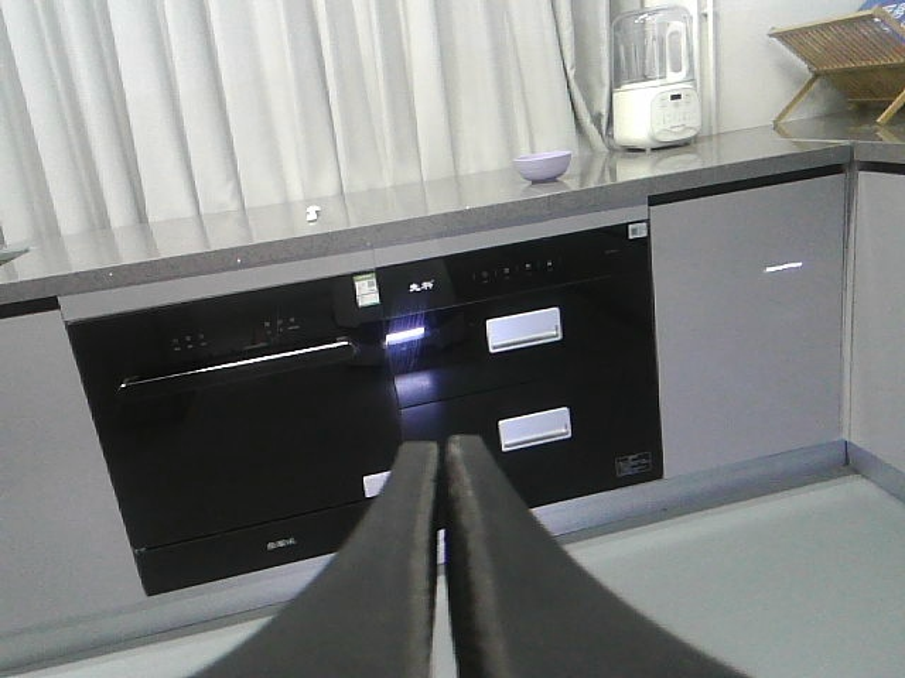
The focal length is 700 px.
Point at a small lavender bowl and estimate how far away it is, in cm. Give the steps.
Pixel: (547, 165)
Edges: (517, 170), (569, 163)
Span in pixels = √((569 − 517)² + (170 − 163)²) = 52 px
Real span ≈ 11.5 cm
Depth = focal length × real span / span in pixels = 700 × 11.5 / 52 = 154.8 cm
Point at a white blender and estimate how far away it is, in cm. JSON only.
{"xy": [655, 88], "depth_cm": 184.5}
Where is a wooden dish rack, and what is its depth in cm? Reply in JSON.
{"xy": [856, 50], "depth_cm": 184.3}
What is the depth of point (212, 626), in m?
1.55
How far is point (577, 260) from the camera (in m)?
1.48
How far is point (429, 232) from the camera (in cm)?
139.2
